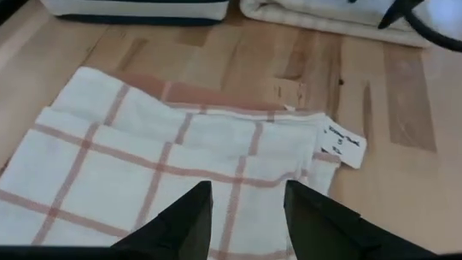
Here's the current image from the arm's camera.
- How far back from the lens is the small tag, in inches?
- 10.5 in.
- In the real world, how wide is the small tag, in inches?
- 1.8 in.
